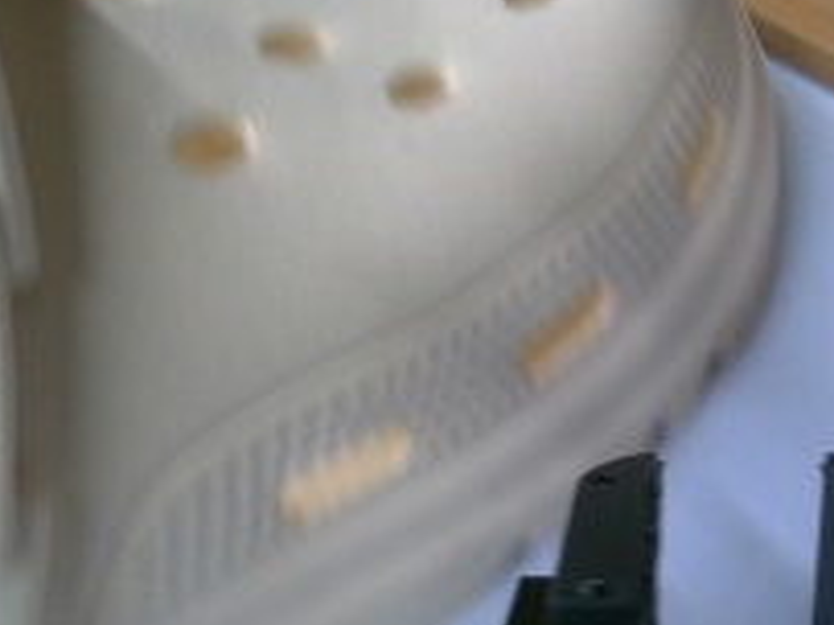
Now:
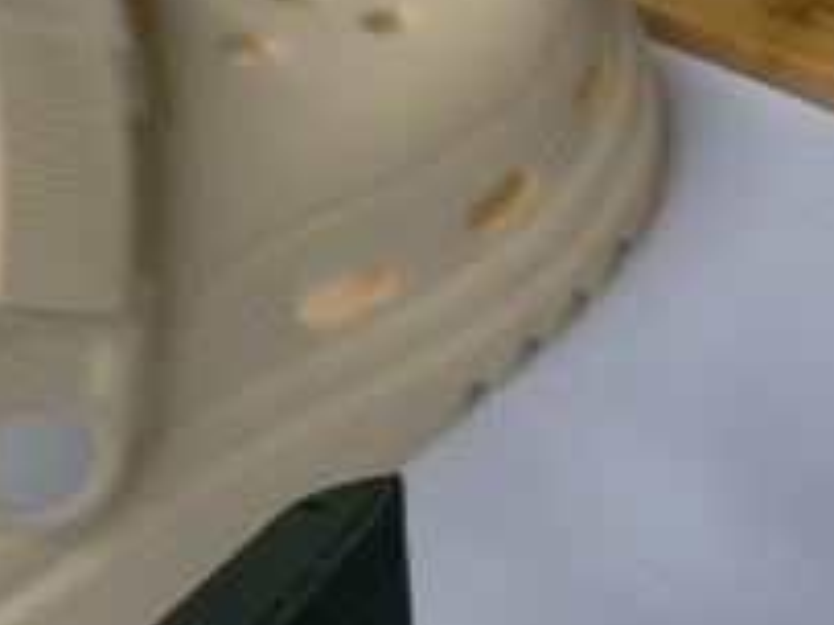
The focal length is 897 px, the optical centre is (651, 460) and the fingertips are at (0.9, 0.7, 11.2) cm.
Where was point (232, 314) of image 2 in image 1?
[182, 518]
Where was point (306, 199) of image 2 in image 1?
[287, 361]
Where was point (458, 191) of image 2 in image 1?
[506, 326]
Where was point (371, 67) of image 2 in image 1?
[392, 163]
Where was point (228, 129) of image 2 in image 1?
[176, 272]
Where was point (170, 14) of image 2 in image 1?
[100, 93]
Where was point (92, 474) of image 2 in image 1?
out of view
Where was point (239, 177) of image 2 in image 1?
[192, 340]
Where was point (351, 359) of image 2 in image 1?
[352, 546]
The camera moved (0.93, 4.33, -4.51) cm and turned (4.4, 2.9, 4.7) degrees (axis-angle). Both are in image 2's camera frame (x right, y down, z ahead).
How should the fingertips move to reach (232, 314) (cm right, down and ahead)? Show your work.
Match in image 1: (182, 518)
Lens distortion: small
Without the rotation = (182, 518) rotated by (-4.4, -2.9, -4.7) degrees = (127, 632)
Disparity in y = 632 - 314 = 318 px
Pixels from centre = 632 - 460 = 172 px
Depth = (focal length * move down - pixels from centre * move ahead) / disparity = (897 * 4.33 - 172 * (-4.51)) / 318 = (3884.01 - (-775.72)) / 318 = 4659.73 / 318 = 14.7 cm
Right of the camera = (x - centre x) * depth / focal length = (232 - 651) * 14.7 / 897 = -6.9 cm
Down from the camera = (y - centre y) * depth / focal length = (314 - 460) * 14.7 / 897 = -2.4 cm
Offset = (right, down, depth) - fingertips = (-6.9, -2.4, 14.7) - (0.9, 0.7, 11.2) = (-7.8, -3.1, 3.5) cm
Between the fingers? no
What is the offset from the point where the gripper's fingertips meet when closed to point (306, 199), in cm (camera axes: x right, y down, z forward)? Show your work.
Match in image 1: (287, 361)
Lens distortion: small
Without the rotation = (287, 361) rotated by (-4.4, -2.9, -4.7) degrees = (230, 461)
Disparity in y = 461 - 199 = 262 px
Pixels from centre = 461 - 460 = 1 px
Depth = (focal length * move down - pixels from centre * move ahead) / disparity = (897 * 4.33 - 1 * (-4.51)) / 262 = (3884.01 - (-4.51)) / 262 = 3888.52 / 262 = 14.8 cm
Right of the camera = (x - centre x) * depth / focal length = (306 - 651) * 14.8 / 897 = -5.7 cm
Down from the camera = (y - centre y) * depth / focal length = (199 - 460) * 14.8 / 897 = -4.3 cm
Offset = (right, down, depth) - fingertips = (-5.7, -4.3, 14.8) - (0.9, 0.7, 11.2) = (-6.6, -5.0, 3.6) cm
Between the fingers? no
